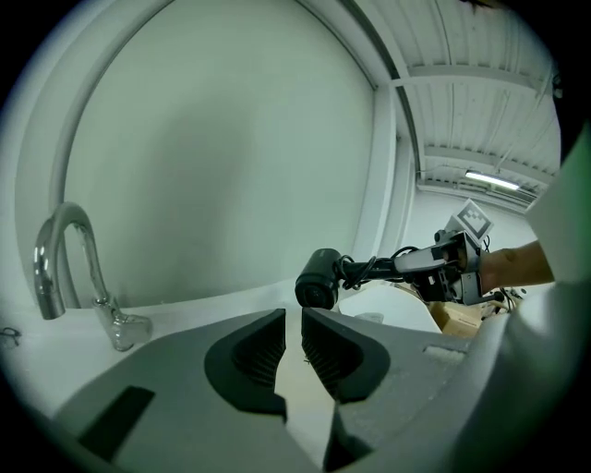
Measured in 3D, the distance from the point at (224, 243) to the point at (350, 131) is 102.2 centimeters.
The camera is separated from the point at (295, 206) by 60.5 centimeters.
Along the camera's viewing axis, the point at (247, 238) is 48.8 centimeters out.
